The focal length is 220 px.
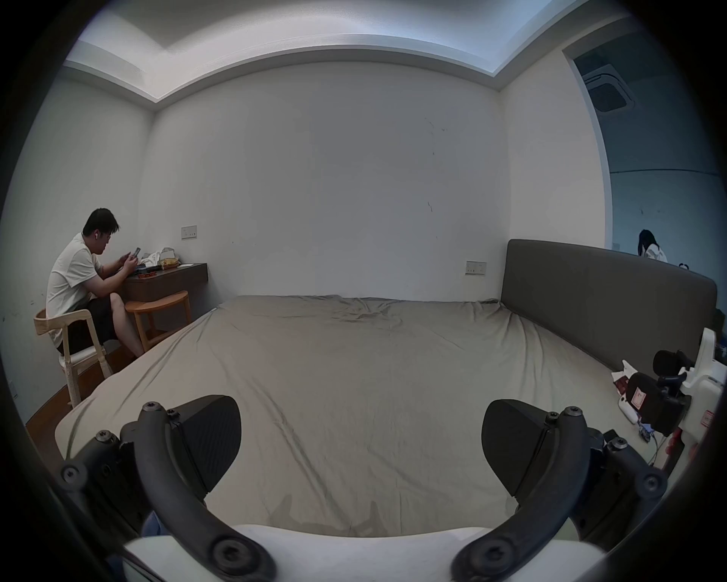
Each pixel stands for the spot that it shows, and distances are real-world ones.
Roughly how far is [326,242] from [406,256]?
53.6 cm

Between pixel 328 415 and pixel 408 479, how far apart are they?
0.814 ft

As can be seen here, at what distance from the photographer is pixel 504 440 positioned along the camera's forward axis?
6.2 cm

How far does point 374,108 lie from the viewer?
114.0cm

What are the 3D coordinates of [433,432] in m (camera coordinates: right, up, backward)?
(0.162, -0.327, -0.417)

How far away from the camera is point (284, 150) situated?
3.917 feet

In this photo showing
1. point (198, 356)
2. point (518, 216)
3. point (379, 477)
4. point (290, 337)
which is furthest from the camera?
point (518, 216)

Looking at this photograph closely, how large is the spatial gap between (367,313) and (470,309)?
697 millimetres

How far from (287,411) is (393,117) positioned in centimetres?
170.7

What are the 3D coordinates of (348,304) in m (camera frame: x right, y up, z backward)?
(-0.097, -0.079, -1.322)

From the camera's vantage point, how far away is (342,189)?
1.286 metres

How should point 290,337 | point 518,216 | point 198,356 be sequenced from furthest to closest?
point 518,216 > point 290,337 > point 198,356

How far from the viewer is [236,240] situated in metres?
1.333

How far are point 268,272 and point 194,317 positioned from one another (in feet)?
2.844

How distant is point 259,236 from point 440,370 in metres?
1.344

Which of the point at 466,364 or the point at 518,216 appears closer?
the point at 466,364

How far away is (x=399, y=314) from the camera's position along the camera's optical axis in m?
1.197

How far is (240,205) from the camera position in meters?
1.271

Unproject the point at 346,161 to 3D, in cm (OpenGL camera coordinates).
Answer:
(-11.2, 84.8, -124.1)

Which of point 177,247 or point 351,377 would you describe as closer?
point 351,377

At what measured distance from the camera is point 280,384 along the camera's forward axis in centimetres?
56.8

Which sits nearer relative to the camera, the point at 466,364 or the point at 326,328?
the point at 466,364

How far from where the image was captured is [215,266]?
1371 millimetres
